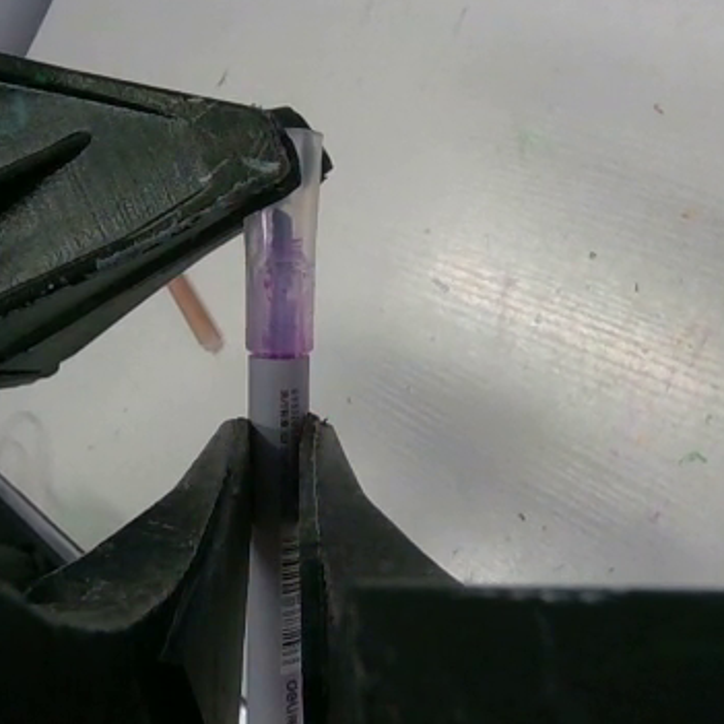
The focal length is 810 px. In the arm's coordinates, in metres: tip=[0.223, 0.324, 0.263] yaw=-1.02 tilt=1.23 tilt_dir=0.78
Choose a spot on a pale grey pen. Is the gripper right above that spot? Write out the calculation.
Pale grey pen: at (279, 390)
Where the gripper would land: (608, 522)
Error right in the picture: about 0.007 m (measured parallel to the ground, though from here the point appears left of the landing spot)
Error up in the picture: about 0.006 m
Picture right, in the arm's axes = (cos(yaw), sin(yaw)) = (cos(-1.02), sin(-1.02)) = (0.523, -0.852)
Picture up, in the arm's axes = (-sin(yaw), cos(yaw)) = (0.852, 0.523)
Move = error right * picture right + error up * picture up = 0.007 * (0.523, -0.852) + 0.006 * (0.852, 0.523) = (0.009, -0.003) m
Goal = tip + move = (0.223, 0.324) + (0.009, -0.003) = (0.232, 0.321) m
Distance to move = sqrt(0.009^2 + (-0.003)^2) = 0.009 m
Lined up (within 0.02 m)? 0.009 < 0.02, so yes
